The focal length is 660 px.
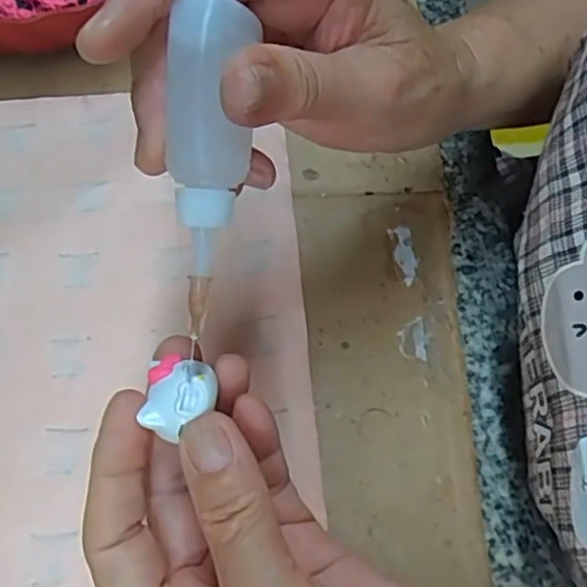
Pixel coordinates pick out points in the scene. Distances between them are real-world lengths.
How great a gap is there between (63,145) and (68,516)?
0.191 metres

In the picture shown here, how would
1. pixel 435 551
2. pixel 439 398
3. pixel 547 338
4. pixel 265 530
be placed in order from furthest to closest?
pixel 439 398, pixel 435 551, pixel 547 338, pixel 265 530

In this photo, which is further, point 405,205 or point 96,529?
point 405,205

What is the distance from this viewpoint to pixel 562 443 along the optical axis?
21.4 centimetres

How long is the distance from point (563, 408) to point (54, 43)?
12.64 inches

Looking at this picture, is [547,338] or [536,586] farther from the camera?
[536,586]

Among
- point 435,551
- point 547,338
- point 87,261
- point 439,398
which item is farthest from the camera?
point 87,261

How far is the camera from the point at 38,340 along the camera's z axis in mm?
304

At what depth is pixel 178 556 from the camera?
0.208 meters

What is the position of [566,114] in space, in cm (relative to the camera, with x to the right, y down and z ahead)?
(9.8, -6.5, 23.6)

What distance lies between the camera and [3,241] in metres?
0.325

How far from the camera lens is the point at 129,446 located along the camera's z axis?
7.62 inches

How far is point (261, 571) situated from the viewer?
0.172 metres

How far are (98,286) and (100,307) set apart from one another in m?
0.012

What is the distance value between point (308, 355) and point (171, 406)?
11.2 centimetres

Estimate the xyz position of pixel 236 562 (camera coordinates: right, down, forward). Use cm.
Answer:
(-1.5, 6.8, 17.4)

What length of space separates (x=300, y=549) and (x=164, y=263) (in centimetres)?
15.5

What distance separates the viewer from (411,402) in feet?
0.944

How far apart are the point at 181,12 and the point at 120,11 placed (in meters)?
0.018

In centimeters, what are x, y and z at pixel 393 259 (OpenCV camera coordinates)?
(4.7, -1.7, 31.8)

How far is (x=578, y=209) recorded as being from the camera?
0.733 ft

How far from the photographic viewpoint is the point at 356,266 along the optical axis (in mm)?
318

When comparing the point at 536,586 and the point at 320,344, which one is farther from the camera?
the point at 320,344
